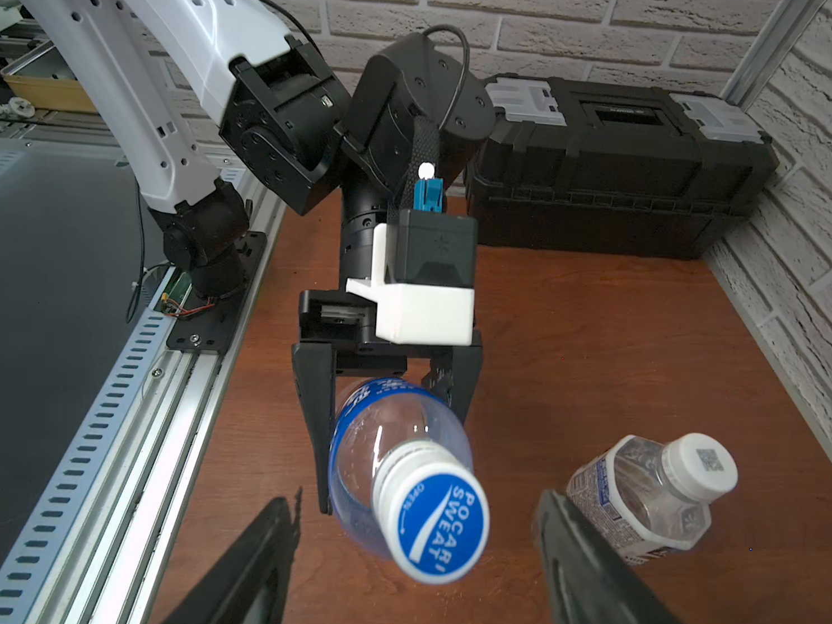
Q: What would you say the width of the small white cap at pixel (x=698, y=461) is? Answer in cm. Reply in plain English.
A: Probably around 3.3 cm.
Q: How far is the white bottle at pixel (x=642, y=492) from me, looking through this camera? Answer in cm. Reply in plain English.
A: The camera is 22.5 cm from the white bottle at pixel (x=642, y=492).
Q: what depth is the small white cap at pixel (x=698, y=461) at
Answer in cm. Reply in plain English.
A: The depth is 20.1 cm.
